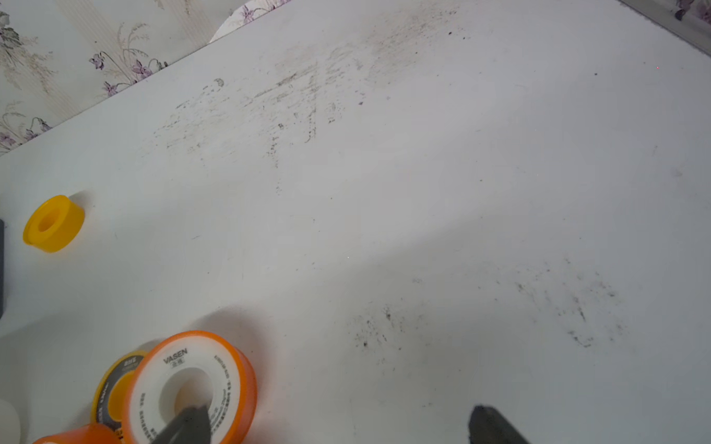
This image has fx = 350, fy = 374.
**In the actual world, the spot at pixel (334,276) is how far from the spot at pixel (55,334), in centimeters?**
About 25.3 cm

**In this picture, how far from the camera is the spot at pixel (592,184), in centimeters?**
About 23.4 cm

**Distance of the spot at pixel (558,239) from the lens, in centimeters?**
About 22.1 cm

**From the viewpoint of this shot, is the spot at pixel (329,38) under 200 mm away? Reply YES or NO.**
NO

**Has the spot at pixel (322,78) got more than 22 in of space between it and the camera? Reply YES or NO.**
NO

